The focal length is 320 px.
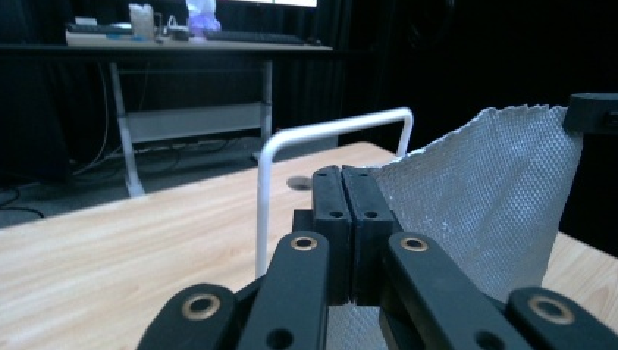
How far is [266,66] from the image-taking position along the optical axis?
5.733 ft

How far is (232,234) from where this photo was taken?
0.406 metres

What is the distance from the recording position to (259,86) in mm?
2149

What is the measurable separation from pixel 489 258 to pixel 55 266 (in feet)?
1.340

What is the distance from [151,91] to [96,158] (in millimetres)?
464

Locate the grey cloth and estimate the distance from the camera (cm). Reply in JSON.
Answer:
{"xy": [496, 190], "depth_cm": 20.9}

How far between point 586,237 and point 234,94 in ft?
6.156

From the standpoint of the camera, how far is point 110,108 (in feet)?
5.522

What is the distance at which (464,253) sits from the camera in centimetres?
20.6

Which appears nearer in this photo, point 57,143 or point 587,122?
point 587,122

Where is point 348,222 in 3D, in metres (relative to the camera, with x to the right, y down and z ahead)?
(0.010, 0.012, 0.081)

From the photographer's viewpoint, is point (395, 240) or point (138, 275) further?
point (138, 275)

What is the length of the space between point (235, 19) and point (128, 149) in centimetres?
90.6

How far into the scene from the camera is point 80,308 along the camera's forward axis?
293mm

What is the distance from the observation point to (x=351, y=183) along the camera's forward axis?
0.346 ft

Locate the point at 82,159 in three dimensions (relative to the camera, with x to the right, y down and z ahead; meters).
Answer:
(-1.230, -0.084, 1.721)

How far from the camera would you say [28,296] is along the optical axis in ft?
0.982

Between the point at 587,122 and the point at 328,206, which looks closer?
the point at 328,206
